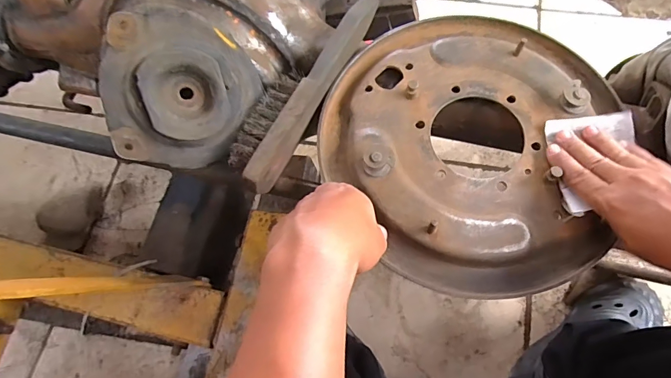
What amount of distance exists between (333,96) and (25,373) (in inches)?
28.18

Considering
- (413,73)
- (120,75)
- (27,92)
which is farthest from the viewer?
(27,92)

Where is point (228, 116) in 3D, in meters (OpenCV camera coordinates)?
(-0.099, -0.069, 0.407)

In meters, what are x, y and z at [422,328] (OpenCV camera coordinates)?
(0.149, 0.232, 0.661)

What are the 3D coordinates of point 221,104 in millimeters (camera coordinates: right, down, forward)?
(-104, -79, 400)

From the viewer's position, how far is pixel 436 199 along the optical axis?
360mm

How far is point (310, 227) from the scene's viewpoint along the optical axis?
248 mm

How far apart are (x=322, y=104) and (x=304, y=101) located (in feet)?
0.095

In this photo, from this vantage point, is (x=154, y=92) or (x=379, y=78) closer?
(x=154, y=92)

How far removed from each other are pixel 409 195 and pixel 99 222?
677 millimetres

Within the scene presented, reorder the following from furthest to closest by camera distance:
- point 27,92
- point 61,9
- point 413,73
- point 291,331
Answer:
point 27,92, point 61,9, point 413,73, point 291,331

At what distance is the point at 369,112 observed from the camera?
0.406 meters

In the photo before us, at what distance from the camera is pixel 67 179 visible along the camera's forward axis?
34.19 inches

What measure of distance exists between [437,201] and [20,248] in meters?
0.602

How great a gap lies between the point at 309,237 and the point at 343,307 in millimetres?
45

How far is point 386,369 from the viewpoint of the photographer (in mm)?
643

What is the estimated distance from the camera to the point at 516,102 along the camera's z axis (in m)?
0.391

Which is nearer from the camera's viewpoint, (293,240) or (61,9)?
(293,240)

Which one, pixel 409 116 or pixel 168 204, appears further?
pixel 168 204

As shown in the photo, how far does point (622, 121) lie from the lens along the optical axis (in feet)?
1.179

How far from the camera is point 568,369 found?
19.44 inches

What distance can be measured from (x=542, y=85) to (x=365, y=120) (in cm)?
18.7

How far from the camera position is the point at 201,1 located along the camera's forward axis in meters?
0.417
